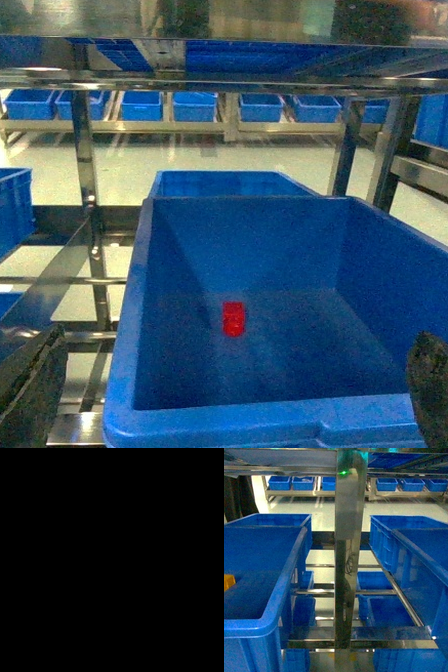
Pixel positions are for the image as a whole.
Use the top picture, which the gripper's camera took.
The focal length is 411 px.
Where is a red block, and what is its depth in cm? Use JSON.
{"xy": [234, 318], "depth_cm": 58.9}
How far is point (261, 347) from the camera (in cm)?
57.1
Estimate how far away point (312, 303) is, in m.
0.684
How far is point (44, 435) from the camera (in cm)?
8.8
